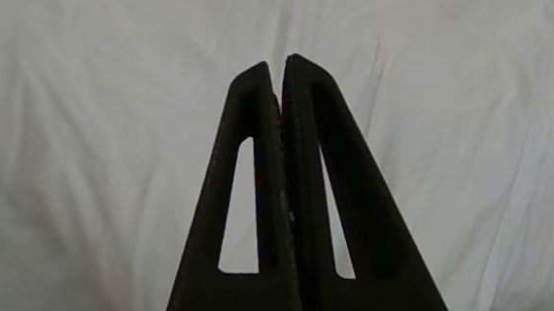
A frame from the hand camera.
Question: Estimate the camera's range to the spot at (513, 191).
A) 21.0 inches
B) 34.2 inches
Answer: A

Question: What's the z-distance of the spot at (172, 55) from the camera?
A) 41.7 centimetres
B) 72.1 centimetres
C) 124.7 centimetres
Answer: A

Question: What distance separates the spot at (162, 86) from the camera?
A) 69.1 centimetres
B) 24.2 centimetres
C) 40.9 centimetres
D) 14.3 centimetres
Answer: C

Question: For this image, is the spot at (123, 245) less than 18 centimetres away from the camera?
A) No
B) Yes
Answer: A

